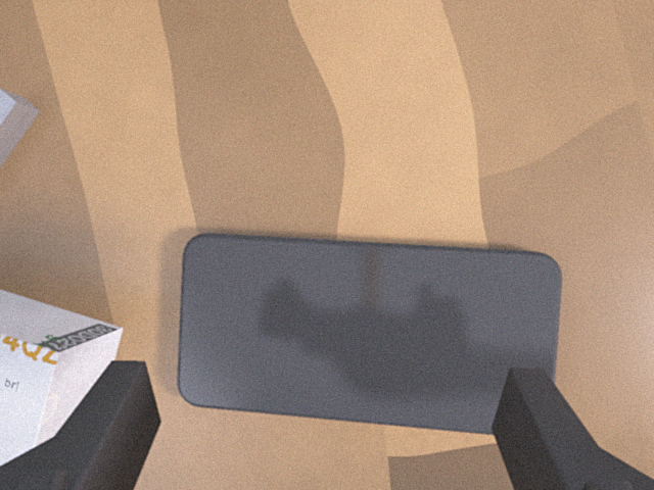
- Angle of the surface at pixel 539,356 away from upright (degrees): 90
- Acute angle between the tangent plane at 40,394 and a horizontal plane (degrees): 1
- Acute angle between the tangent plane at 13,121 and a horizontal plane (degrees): 90
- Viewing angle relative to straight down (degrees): 6
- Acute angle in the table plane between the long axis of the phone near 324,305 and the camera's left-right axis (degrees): 3
